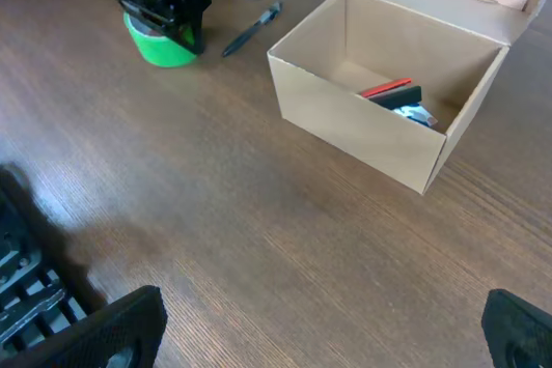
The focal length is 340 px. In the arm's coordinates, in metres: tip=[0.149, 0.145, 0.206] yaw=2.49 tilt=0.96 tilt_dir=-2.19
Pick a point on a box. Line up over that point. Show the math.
Box: at (373, 39)
Where the gripper would land: (336, 352)
Error right in the image ≈ 0.049 m
Error up in the image ≈ 0.337 m
Image right, in the arm's axes = (cos(yaw), sin(yaw)) = (cos(2.49), sin(2.49)) = (-0.795, 0.606)
Image up, in the arm's axes = (-sin(yaw), cos(yaw)) = (-0.606, -0.795)
Move = error right · image right + error up · image up = 0.049 · (-0.795, 0.606) + 0.337 · (-0.606, -0.795) = (-0.243, -0.238) m
Target = tip + move = (0.149, 0.145) + (-0.243, -0.238) = (-0.094, -0.093) m
Distance to move = √((-0.243)² + (-0.238)²) = 0.340 m
Lined up before the move (within 0.02 m)? 0.340 ≥ 0.02, so no
